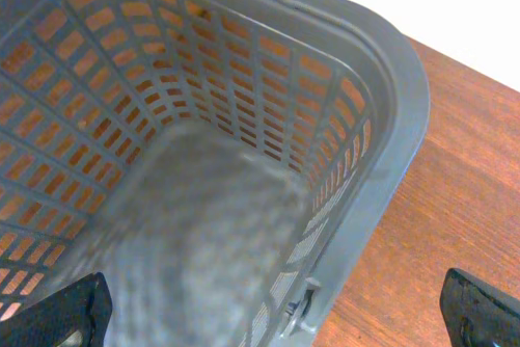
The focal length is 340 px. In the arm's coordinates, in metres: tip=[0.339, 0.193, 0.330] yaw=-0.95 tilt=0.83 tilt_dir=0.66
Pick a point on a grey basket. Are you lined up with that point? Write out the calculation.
Grey basket: pixel (91, 63)
Where the gripper would land if lowered straight down: (281, 294)
Offset right in the image ~ -0.196 m
Offset up in the image ~ 0.216 m
Image right, in the arm's axes = (cos(yaw), sin(yaw)) = (cos(-0.95), sin(-0.95)) = (0.582, -0.813)
Image up, in the arm's axes = (-sin(yaw), cos(yaw)) = (0.813, 0.582)
Move = offset right * image right + offset up * image up = -0.196 * (0.582, -0.813) + 0.216 * (0.813, 0.582) = (0.062, 0.285) m
Goal = tip + move = (0.339, 0.193) + (0.062, 0.285) = (0.401, 0.478) m
Length of the move = sqrt(0.062**2 + 0.285**2) = 0.292 m
Lined up (within 0.02 m)? 0.292 >= 0.02, so no
